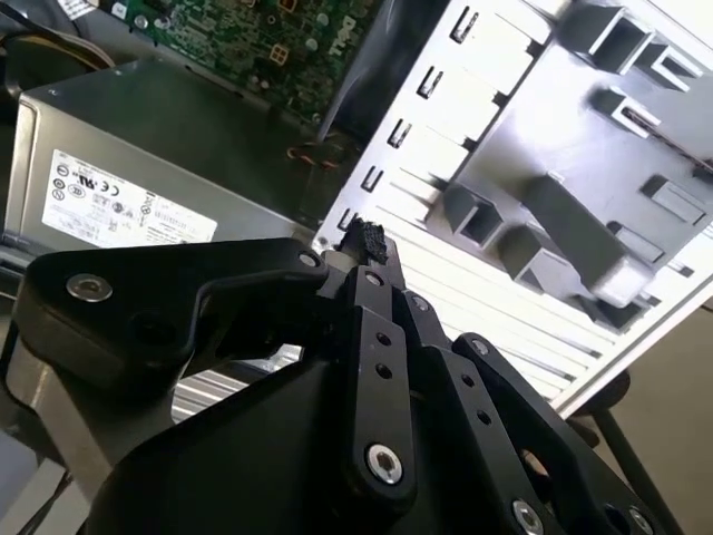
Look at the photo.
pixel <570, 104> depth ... 329 millimeters
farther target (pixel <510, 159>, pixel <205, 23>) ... pixel <510, 159>
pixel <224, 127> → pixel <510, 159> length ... 221 millimeters
